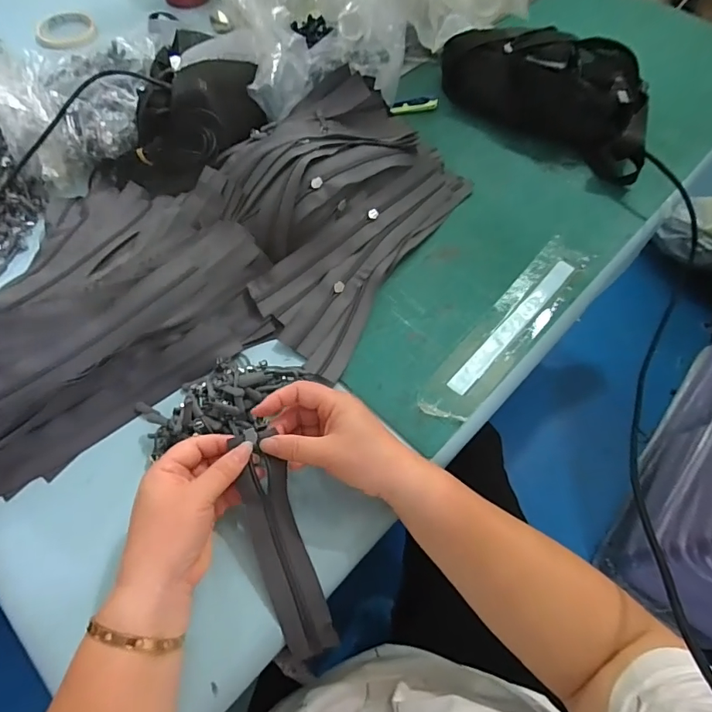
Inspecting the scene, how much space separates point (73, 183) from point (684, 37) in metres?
0.961

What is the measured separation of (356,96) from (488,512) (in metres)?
0.496

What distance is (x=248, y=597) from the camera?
367 millimetres

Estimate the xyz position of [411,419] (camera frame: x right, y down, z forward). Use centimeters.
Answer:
(5.3, 6.1, 43.1)

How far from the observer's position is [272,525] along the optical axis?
1.215 feet

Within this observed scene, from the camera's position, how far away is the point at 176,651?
1.024 ft

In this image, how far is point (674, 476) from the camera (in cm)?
95.3

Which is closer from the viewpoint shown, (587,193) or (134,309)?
(134,309)

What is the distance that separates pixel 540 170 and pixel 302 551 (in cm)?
53.6

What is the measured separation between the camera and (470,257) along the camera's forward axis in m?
0.527

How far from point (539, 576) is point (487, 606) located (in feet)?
0.170

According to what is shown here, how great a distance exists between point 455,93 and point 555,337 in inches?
15.46

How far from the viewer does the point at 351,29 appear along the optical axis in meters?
0.552

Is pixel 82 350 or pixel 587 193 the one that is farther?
pixel 587 193

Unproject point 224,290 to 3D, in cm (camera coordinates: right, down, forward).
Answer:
(-13.4, -6.7, 45.9)

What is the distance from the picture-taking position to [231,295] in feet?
1.511

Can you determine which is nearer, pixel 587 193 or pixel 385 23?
pixel 385 23

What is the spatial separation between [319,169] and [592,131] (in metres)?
0.368

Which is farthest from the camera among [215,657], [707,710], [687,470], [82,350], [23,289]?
[687,470]

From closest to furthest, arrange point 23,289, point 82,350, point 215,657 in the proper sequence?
point 215,657 → point 82,350 → point 23,289

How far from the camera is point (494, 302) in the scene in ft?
1.609

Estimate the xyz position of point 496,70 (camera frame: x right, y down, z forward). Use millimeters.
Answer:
(191, -388, 610)

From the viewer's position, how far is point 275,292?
1.571 ft
